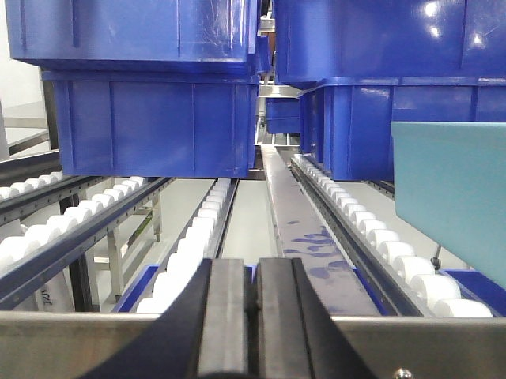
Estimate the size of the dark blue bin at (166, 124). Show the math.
Physical span ≈ 32.5 cm
Edges: (57, 123), (253, 126)
Span in pixels = √((253 − 57)² + (126 − 123)²) = 196 px
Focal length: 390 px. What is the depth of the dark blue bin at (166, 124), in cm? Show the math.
Distance = focal length × physical span / span in pixels = 390 × 32.5 / 196 = 64.7 cm
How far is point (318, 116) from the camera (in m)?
0.799
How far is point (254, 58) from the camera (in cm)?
59.6
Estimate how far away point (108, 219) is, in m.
0.493
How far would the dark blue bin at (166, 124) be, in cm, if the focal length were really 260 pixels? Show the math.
Distance = focal length × physical span / span in pixels = 260 × 32.5 / 196 = 43.1 cm
